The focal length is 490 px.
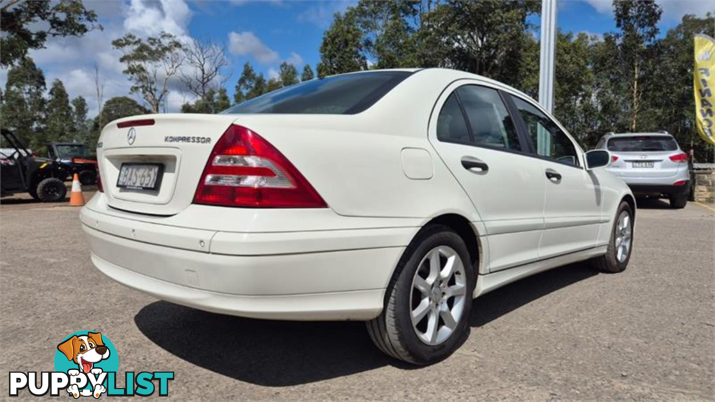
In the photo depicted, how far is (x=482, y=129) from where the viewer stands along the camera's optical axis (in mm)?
2957

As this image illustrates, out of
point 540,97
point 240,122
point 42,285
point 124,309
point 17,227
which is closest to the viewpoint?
point 240,122

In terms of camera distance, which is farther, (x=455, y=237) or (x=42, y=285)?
(x=42, y=285)

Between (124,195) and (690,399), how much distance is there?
111 inches

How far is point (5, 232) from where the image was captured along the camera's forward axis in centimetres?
705

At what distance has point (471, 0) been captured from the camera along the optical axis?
22.1 m

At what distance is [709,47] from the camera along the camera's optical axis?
479 inches

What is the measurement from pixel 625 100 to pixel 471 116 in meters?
28.1

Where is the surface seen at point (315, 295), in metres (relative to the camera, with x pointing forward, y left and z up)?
(2.03, 0.17, -0.39)

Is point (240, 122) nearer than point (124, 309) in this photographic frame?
Yes

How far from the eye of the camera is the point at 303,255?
195 centimetres

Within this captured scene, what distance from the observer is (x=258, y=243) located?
1.87 meters

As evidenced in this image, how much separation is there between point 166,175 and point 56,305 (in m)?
1.93

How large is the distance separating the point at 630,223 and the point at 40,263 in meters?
5.79

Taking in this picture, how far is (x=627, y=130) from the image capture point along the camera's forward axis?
88.9 feet

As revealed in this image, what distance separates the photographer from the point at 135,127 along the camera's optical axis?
8.03 feet

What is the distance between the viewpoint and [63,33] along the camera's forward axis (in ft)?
54.9

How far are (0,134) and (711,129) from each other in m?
16.9

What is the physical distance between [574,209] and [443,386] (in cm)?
206

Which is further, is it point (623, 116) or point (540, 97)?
point (623, 116)

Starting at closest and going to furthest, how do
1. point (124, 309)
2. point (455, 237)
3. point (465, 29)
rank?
1. point (455, 237)
2. point (124, 309)
3. point (465, 29)

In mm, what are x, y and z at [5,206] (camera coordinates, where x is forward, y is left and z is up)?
(12242, 8766, -128)

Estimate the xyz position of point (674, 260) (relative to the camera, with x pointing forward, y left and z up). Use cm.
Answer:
(510, -329, -61)
